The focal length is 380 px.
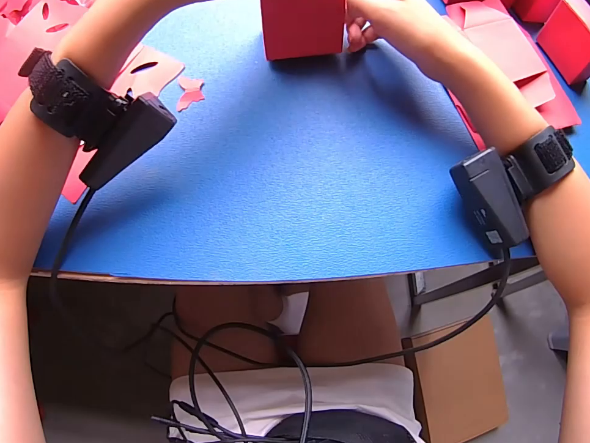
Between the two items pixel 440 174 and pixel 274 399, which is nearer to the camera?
pixel 440 174

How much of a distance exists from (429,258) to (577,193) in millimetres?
119

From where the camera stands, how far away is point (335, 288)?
57.1 centimetres

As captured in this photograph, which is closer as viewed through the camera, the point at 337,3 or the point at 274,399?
the point at 337,3

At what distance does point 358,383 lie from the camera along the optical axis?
49.9 cm

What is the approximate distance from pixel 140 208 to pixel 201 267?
0.207ft

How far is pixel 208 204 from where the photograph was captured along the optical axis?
26.0cm

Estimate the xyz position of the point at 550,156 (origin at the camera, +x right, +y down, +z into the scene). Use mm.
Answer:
(173, -37, 210)

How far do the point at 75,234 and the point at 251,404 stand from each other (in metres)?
0.338

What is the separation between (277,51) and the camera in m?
0.288

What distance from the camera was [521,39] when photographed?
28.4 cm

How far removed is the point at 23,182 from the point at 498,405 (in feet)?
4.069

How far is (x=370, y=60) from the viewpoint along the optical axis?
0.306m

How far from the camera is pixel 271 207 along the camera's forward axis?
0.262m

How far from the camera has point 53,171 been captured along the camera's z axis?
0.638 feet

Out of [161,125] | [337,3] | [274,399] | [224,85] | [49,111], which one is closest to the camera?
[49,111]

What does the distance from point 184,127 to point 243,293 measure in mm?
372

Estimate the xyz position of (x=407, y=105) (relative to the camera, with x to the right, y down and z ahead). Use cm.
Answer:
(9.5, -9.4, 29.4)

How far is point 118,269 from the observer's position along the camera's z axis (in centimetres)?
24.5

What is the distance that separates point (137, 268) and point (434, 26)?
0.872ft

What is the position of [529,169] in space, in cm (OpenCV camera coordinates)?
(16.4, -3.0, 22.5)

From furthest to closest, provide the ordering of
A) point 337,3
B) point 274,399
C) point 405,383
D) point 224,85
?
point 405,383 → point 274,399 → point 224,85 → point 337,3

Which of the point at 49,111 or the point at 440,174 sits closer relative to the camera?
the point at 49,111
